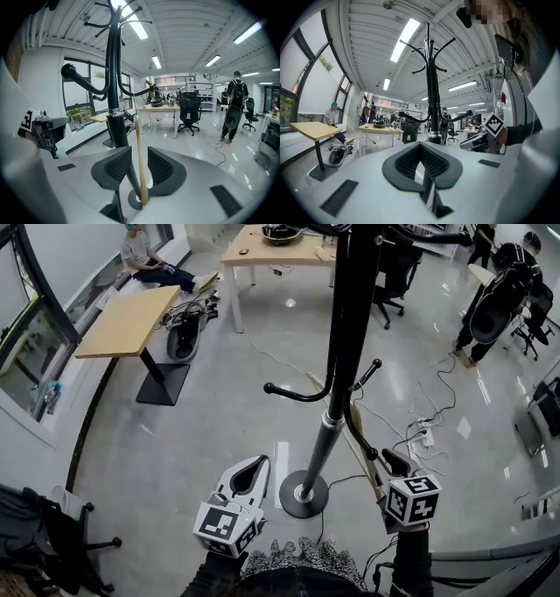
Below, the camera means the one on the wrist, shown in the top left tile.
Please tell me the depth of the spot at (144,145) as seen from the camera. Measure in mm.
Maybe 1369 millimetres.
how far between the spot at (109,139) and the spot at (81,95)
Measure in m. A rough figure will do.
Close to 1.63 metres.
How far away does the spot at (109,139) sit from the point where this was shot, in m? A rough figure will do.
1.65 metres from the camera.
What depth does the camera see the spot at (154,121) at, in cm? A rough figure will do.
That's 262 centimetres.
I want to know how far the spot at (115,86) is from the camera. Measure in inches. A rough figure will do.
Somewhere near 7 inches.
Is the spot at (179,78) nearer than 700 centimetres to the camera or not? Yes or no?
yes
